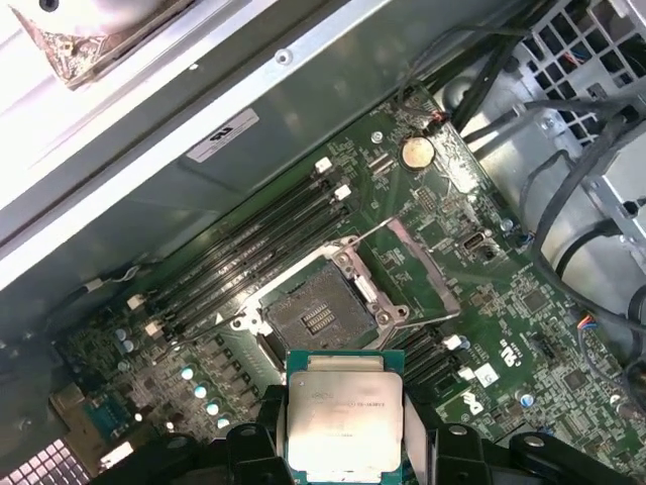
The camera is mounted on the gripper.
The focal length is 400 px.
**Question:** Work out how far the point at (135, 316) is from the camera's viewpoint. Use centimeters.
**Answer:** About 27.2 centimeters.

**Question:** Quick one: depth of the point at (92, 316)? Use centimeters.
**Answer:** Looks like 27.3 centimeters.

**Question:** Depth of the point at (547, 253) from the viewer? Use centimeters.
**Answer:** I'd estimate 27.3 centimeters.

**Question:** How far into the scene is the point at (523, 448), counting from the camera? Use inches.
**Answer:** 4.1 inches, roughly.

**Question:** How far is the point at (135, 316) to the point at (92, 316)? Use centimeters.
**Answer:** Around 3.1 centimeters, point to point.

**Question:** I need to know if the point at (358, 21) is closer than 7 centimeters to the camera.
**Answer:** No.

